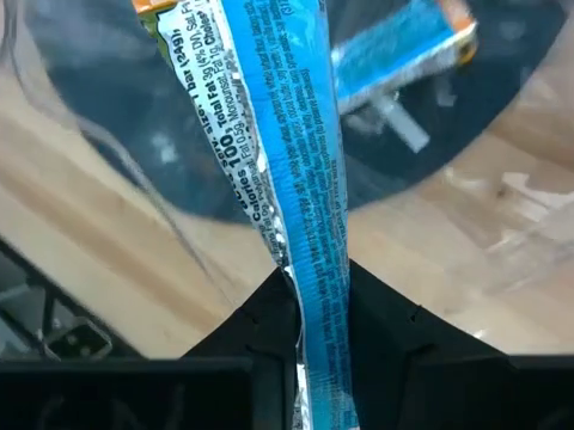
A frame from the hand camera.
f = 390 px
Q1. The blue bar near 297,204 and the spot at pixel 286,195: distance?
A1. About 0.1 inches apart.

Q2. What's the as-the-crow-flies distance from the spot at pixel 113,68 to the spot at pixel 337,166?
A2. That's roughly 10.3 inches.

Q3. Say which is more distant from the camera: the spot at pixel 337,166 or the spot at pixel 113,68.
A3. The spot at pixel 113,68.

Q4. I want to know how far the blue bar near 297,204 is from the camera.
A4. 3.1 inches from the camera.

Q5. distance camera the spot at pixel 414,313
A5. 2.9 inches or so.

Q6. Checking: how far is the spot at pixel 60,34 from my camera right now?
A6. Close to 11.7 inches.

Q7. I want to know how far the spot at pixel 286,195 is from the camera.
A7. Depth: 3.1 inches.

